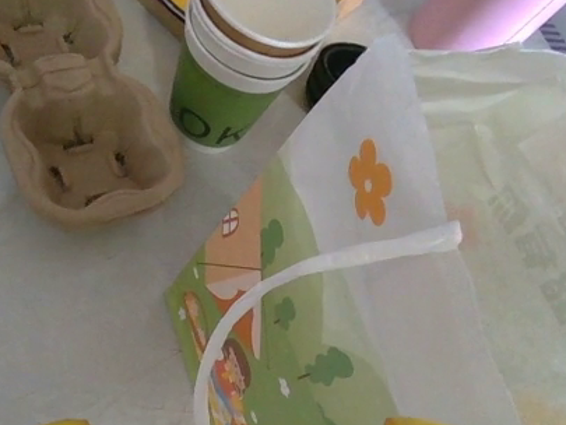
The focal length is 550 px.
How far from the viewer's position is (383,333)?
0.173 metres

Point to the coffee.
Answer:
(331, 70)

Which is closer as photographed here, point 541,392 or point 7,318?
point 541,392

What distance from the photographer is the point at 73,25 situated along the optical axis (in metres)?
0.406

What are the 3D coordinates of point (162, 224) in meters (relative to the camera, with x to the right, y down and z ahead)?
(-0.088, 0.009, 0.398)

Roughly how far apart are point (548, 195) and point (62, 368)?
28.5 cm

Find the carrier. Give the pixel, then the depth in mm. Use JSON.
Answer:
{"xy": [67, 85], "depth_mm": 352}

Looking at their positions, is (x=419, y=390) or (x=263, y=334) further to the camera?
(x=263, y=334)

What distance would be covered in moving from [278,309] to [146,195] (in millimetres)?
145

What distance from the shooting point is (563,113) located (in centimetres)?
24.0

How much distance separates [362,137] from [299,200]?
0.154ft

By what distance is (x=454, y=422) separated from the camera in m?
0.146

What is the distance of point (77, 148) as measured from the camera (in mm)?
379

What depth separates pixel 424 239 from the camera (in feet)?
0.451

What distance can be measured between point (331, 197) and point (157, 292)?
21.9 centimetres

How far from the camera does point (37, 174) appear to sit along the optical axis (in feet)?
1.051

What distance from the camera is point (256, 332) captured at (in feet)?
0.842

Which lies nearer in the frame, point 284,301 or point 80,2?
point 284,301

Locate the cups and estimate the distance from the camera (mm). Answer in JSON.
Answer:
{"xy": [262, 16], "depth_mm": 327}

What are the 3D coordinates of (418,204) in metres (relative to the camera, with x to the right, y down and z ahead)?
(0.036, -0.002, 0.149)
